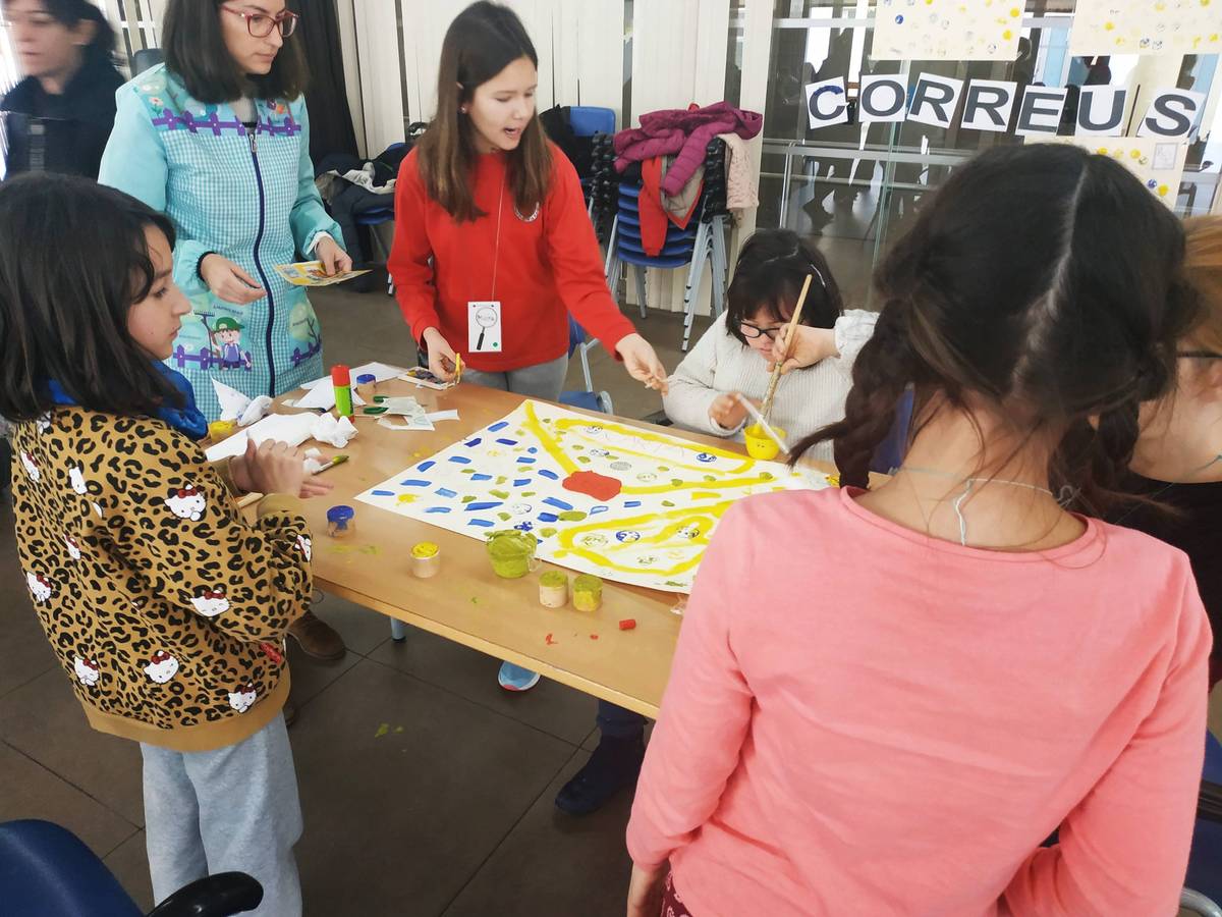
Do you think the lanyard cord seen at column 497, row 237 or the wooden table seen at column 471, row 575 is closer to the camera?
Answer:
That would be the wooden table.
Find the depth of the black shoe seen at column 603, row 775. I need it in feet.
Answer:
That's 5.8 feet.
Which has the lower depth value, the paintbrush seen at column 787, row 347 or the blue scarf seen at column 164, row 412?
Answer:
The blue scarf is in front.
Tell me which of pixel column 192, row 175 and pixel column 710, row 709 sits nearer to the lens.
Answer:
Pixel column 710, row 709 sits closer.
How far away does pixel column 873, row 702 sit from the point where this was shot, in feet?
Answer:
Approximately 2.9 feet.
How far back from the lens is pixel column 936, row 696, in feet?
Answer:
2.9 feet.
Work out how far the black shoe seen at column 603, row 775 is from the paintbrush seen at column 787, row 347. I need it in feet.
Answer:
They're about 2.6 feet apart.
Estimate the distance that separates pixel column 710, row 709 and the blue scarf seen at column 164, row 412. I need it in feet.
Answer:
Best guess: 2.3 feet.
